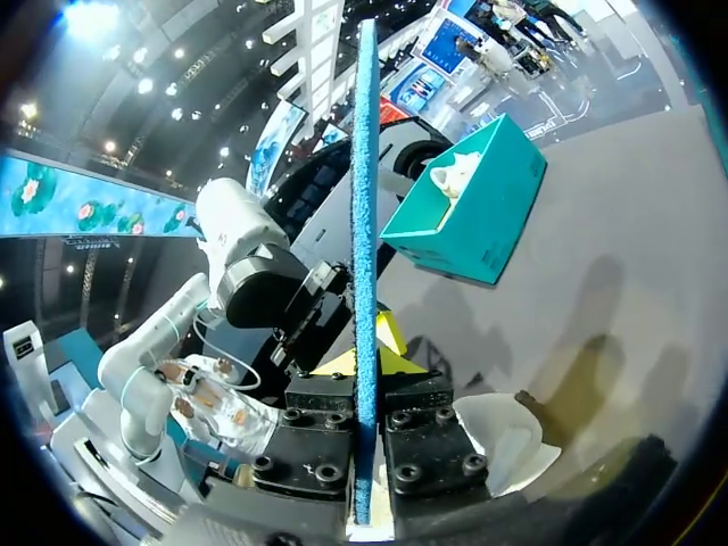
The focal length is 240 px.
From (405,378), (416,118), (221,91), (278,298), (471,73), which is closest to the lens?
(405,378)

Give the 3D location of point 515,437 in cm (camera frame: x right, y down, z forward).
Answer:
(11.1, 13.3, 12.1)

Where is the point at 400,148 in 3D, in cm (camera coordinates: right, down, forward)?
(37.3, -134.4, 260.8)

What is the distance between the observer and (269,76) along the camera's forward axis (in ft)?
14.704

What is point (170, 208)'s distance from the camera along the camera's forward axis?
14.145ft

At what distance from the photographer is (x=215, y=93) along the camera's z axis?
3809mm

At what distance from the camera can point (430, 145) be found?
259.8cm

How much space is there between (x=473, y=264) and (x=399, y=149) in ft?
8.611

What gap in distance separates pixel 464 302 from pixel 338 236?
2.199 metres

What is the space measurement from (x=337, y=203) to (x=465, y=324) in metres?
2.321

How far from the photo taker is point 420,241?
42.8cm

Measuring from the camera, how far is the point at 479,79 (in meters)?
4.587

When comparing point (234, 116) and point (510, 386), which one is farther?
point (234, 116)

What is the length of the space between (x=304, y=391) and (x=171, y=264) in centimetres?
632.0

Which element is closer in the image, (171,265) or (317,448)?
(317,448)

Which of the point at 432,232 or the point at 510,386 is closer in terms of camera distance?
the point at 510,386

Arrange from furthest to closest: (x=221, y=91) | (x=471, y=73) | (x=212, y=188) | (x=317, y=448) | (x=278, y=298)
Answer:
1. (x=471, y=73)
2. (x=221, y=91)
3. (x=212, y=188)
4. (x=278, y=298)
5. (x=317, y=448)

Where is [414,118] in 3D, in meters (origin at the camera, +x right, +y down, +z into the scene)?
(0.584, -1.852, 2.682)

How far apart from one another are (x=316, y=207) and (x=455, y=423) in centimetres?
272.7

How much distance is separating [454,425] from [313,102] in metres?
7.487

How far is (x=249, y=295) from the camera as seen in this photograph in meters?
0.185

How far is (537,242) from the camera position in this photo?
0.316m

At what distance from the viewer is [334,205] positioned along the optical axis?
2.510m
